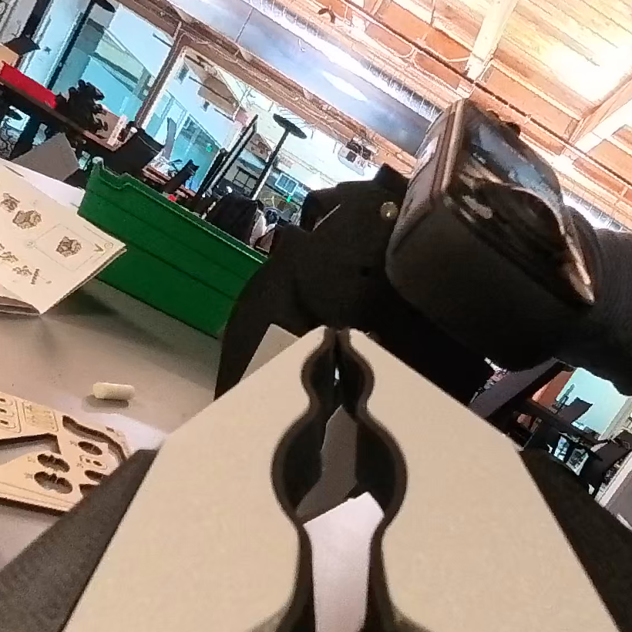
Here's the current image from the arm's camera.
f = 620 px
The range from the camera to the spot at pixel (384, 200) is 20.4 cm.
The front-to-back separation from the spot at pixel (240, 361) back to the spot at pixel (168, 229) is 44.9 cm.
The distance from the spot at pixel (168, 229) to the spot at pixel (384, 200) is 49.4 cm.
